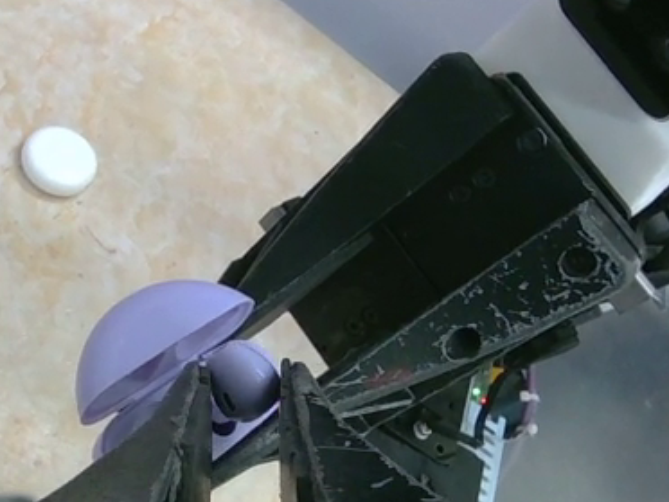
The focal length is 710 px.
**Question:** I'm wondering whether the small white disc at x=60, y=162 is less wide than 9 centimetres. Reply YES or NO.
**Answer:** YES

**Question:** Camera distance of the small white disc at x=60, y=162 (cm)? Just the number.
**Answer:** 45.7

